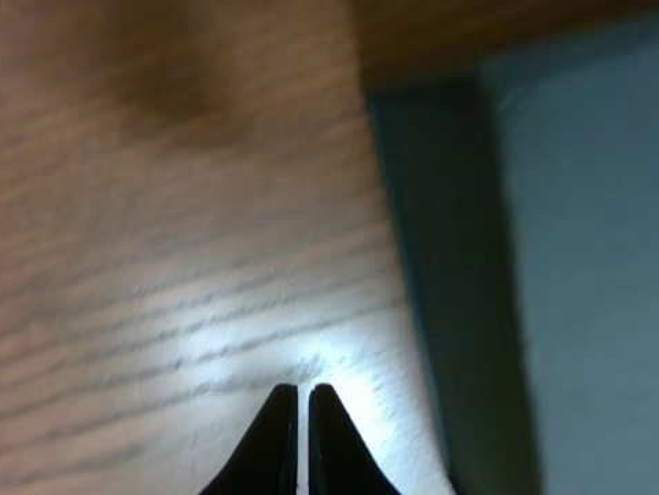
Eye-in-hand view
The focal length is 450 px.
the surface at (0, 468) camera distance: 16.7 centimetres
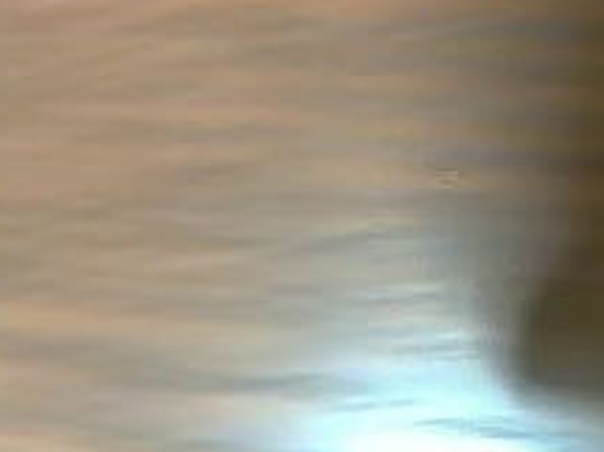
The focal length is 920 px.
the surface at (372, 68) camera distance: 12.6 centimetres
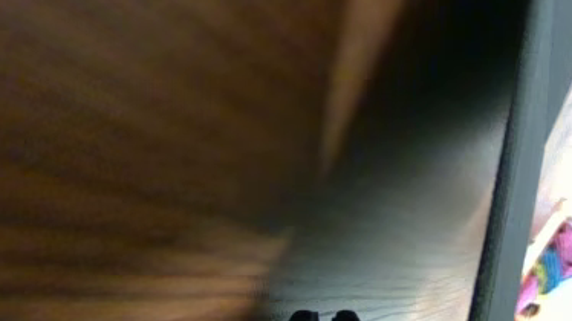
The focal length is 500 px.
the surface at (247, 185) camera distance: 10.0 centimetres
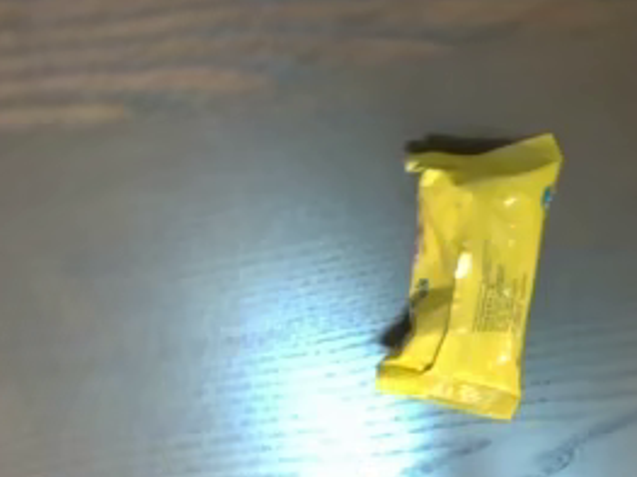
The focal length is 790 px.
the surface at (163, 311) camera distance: 36.2 centimetres
